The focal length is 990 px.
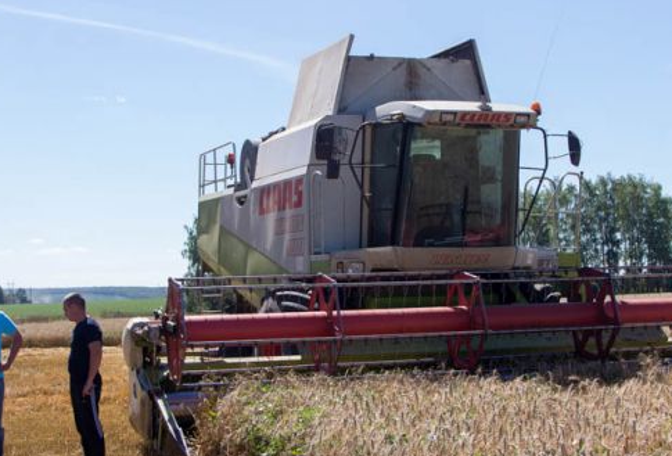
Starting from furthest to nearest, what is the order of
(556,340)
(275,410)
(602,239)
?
(602,239), (556,340), (275,410)

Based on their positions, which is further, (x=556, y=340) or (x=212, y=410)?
(x=556, y=340)

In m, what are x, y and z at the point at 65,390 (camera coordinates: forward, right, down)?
(12.43, -3.34, 2.01)

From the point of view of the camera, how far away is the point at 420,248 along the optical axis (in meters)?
9.42

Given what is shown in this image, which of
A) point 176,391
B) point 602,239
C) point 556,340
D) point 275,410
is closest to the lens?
point 275,410

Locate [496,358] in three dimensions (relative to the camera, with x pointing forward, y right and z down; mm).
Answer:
(8627, 1406, 1139)

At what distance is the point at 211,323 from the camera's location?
7558 mm

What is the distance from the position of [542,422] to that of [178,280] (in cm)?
372

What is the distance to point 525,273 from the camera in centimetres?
959

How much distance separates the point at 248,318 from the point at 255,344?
0.21 metres

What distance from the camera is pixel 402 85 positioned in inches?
422

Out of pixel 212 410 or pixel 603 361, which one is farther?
pixel 603 361

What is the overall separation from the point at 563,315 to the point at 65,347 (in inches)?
603

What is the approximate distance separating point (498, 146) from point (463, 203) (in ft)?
2.19

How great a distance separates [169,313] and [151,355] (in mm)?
376

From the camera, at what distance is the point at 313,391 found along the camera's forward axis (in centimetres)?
663

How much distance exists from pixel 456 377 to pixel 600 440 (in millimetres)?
2640

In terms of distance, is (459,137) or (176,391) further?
(459,137)

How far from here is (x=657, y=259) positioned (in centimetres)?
6760

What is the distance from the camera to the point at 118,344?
76.6 ft

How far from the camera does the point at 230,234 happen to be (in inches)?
508

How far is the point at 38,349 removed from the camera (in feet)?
67.6

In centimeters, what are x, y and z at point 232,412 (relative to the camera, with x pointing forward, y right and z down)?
(662, -69, 122)
